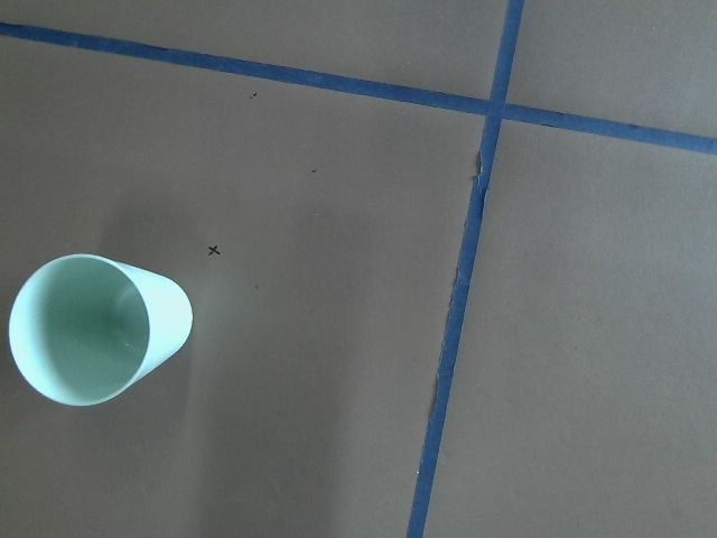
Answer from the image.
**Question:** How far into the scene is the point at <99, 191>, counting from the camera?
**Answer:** 35 cm

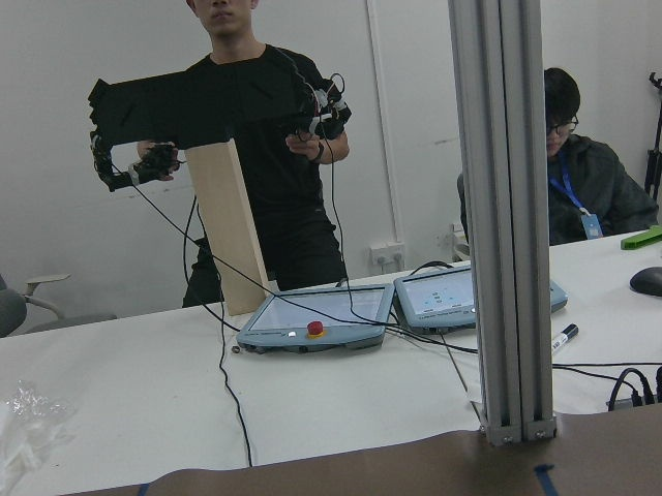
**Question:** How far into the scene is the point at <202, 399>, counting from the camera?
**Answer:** 70 cm

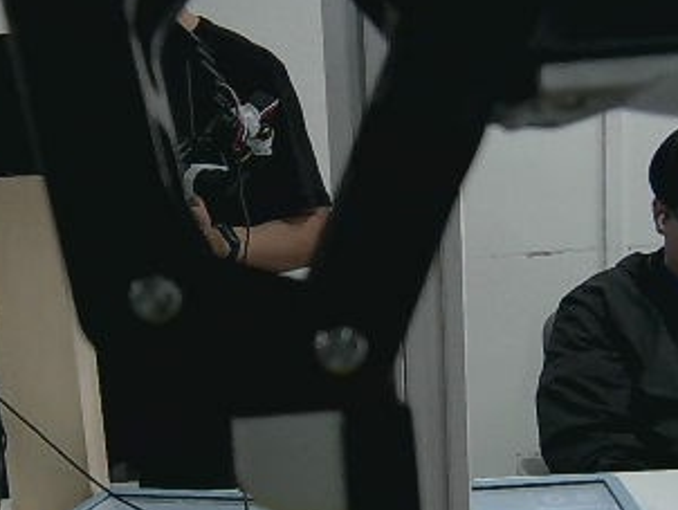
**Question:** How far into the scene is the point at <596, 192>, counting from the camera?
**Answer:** 242 cm

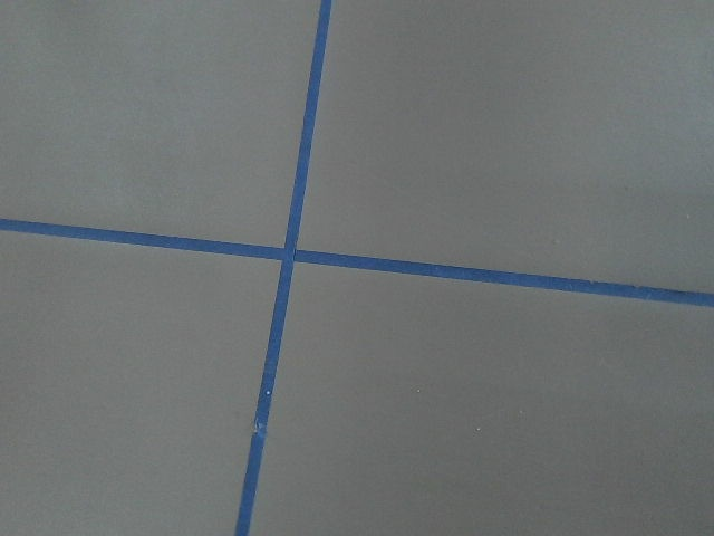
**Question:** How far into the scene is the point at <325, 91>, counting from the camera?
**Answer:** 44 cm

